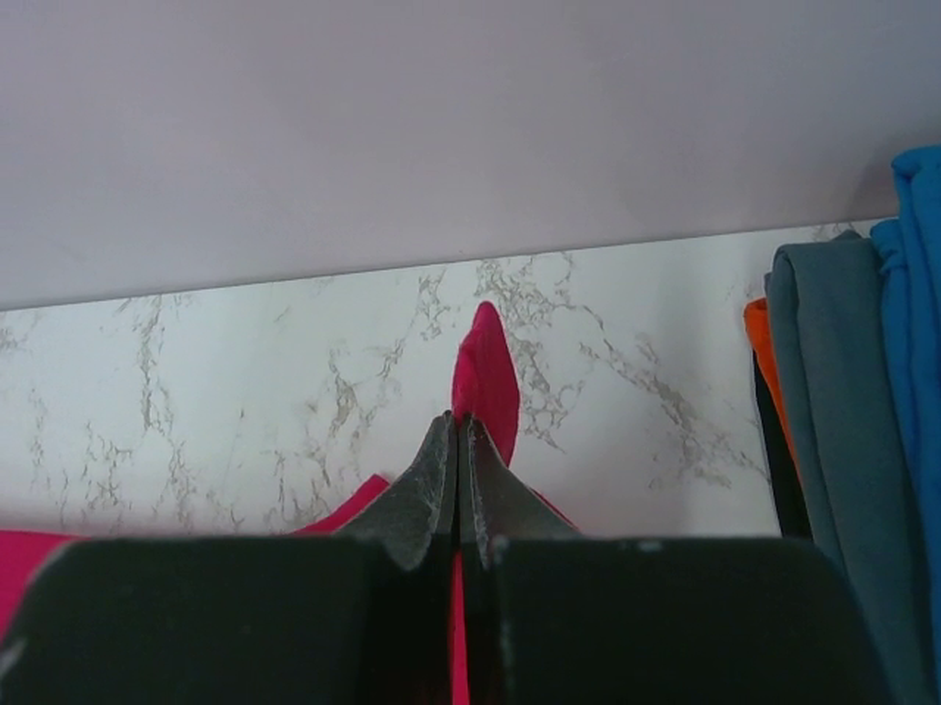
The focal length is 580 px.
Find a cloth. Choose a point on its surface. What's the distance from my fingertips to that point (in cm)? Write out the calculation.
Where the fingertips would meet: at (460, 434), depth ≈ 14.9 cm
Cloth: at (825, 290), depth ≈ 21.0 cm
Forward = object depth - fingertip depth = 21.0 - 14.9 = 6.1 cm
Right of the fingertips ≈ 13.4 cm
Down from the fingertips ≈ -4.4 cm
Total distance = sqrt(forward^2 + right^2 + down^2) = sqrt(6.1^2 + 13.4^2 + (-4.4)^2) = 15.4 cm
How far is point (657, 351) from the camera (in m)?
0.276
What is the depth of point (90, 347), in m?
0.420
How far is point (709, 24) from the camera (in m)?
0.186
